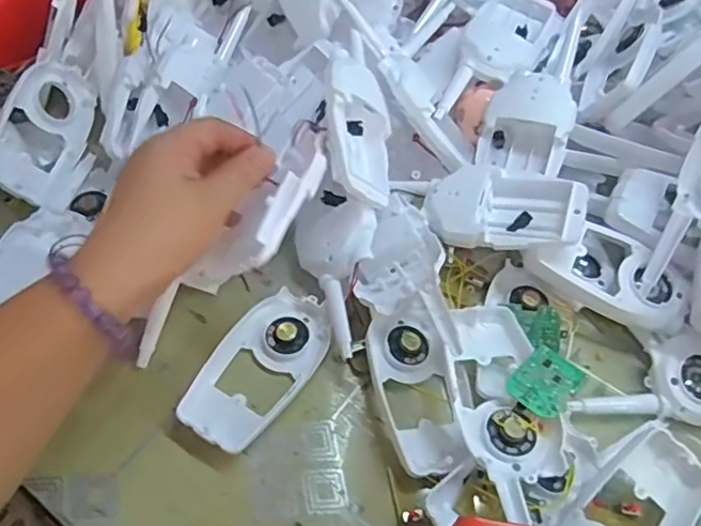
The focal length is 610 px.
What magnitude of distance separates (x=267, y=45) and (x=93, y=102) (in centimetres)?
14.9

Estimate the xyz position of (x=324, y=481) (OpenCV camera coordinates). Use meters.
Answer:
(-0.015, 0.129, 0.363)

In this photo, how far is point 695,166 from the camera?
15.53 inches

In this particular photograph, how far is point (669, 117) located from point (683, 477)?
9.86 inches

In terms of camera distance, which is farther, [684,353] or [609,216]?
[609,216]

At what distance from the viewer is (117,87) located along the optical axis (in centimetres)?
46.9

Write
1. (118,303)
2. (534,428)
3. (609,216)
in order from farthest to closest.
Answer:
(609,216)
(534,428)
(118,303)

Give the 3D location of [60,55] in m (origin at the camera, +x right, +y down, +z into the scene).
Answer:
(-0.227, -0.163, 0.487)

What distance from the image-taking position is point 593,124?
0.462 metres

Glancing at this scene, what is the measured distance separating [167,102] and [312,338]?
20.9cm

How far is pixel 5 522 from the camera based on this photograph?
64.1 centimetres

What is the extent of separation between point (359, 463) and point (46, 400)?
17.6cm

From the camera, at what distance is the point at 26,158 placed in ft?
1.495

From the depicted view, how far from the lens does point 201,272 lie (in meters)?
0.413

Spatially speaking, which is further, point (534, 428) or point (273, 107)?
point (273, 107)

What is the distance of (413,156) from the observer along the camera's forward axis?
49.1 centimetres

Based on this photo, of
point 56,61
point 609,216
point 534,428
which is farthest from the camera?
point 56,61

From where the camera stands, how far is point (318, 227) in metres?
0.419

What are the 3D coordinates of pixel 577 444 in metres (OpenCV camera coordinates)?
(0.138, 0.110, 0.369)

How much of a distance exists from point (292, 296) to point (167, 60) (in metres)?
0.201

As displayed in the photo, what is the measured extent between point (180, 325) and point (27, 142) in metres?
0.187

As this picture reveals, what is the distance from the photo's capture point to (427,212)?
0.432 m
